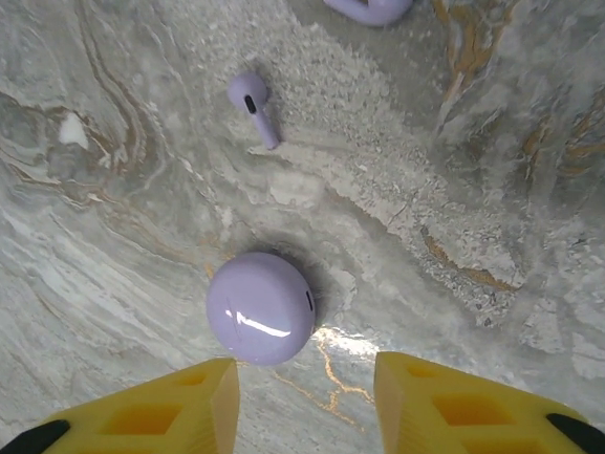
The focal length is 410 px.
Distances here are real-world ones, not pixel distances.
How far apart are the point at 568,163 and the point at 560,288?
0.143 feet

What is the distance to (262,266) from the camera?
0.562ft

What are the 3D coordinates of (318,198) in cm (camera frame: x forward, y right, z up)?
(17.1, 0.7, 1.2)

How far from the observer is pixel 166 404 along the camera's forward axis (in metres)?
0.071

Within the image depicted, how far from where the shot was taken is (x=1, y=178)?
0.817 ft

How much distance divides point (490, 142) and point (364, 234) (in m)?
0.057

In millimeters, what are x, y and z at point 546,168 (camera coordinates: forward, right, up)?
(137, 82, 20)

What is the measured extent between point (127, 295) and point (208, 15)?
149 mm

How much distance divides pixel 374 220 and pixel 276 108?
0.062 m

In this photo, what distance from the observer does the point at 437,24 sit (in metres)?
0.141

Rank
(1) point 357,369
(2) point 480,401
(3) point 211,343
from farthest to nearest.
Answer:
(3) point 211,343 → (1) point 357,369 → (2) point 480,401

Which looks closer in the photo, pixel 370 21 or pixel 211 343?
pixel 370 21

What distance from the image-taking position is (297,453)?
200 mm

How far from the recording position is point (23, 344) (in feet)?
0.890

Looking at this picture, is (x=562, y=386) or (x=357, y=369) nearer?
(x=562, y=386)

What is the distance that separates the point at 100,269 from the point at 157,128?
0.297ft

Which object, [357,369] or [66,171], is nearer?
[357,369]

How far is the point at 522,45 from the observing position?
13.3 centimetres

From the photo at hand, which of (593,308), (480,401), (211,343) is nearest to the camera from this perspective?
(480,401)

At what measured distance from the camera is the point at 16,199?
0.247 metres

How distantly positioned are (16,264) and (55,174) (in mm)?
74

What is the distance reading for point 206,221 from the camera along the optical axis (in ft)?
0.641

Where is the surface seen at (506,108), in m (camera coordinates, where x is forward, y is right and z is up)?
(0.138, 0.070, 0.040)
